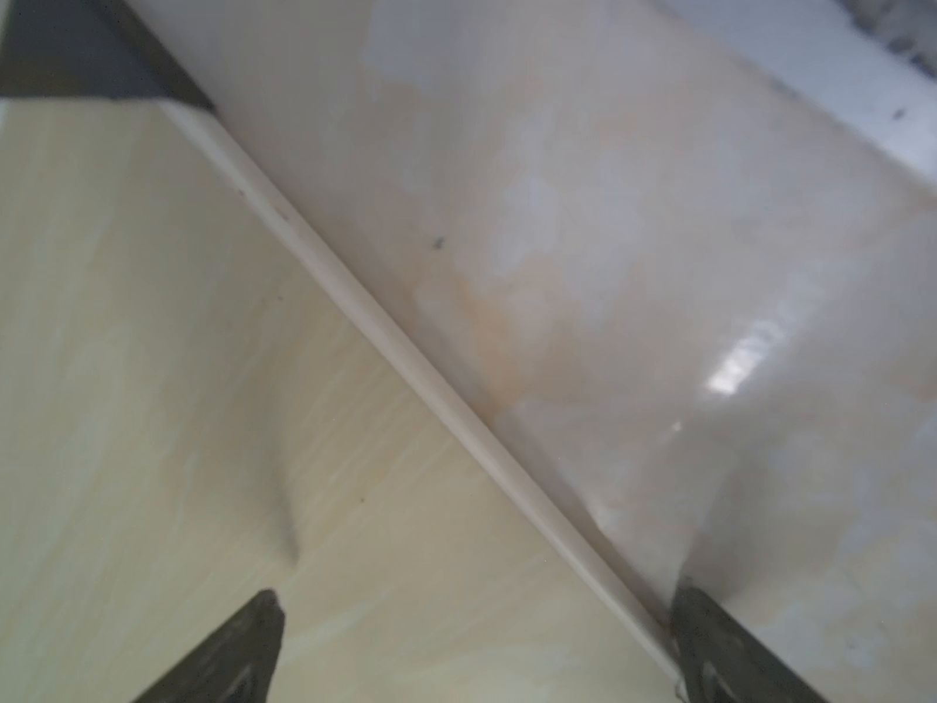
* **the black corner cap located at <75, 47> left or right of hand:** left
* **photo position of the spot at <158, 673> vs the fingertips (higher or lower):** lower
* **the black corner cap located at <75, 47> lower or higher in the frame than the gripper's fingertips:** higher
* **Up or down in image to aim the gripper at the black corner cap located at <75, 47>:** up
